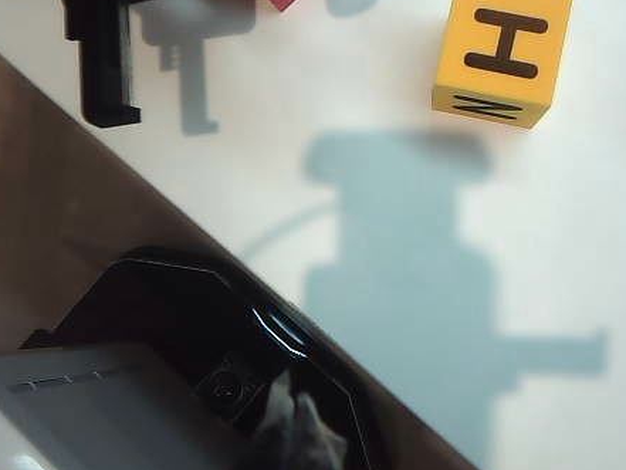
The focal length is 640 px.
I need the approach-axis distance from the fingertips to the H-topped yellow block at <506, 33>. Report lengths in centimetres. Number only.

20.0

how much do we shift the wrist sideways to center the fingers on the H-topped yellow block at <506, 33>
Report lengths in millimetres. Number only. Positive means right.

+68

